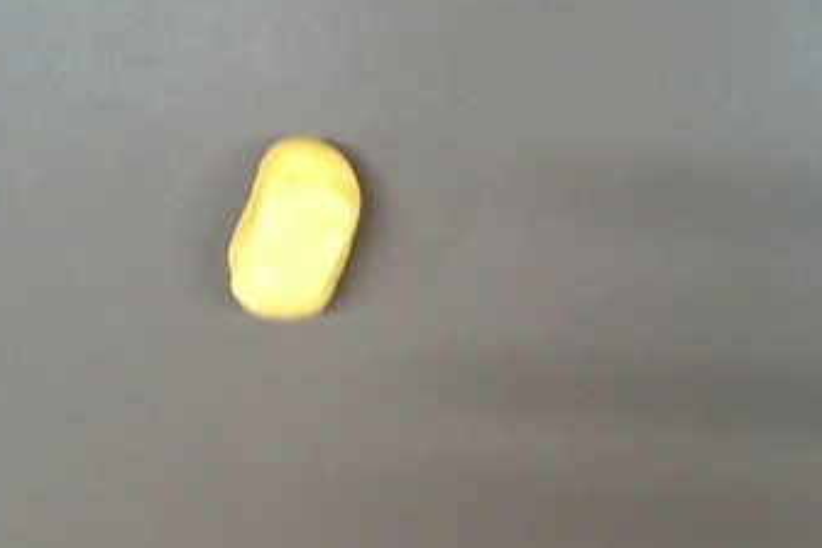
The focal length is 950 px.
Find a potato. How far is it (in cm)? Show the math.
Pixel: (294, 231)
Edges: (263, 320), (331, 142)
Apparent span = sqrt((331 - 263)^2 + (320 - 142)^2) = 191 px
Real span: about 9.5 cm
Depth = focal length * real span / apparent span = 950 * 9.5 / 191 = 47.3 cm
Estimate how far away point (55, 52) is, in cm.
48.0
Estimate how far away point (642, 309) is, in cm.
51.6
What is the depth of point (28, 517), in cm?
56.6
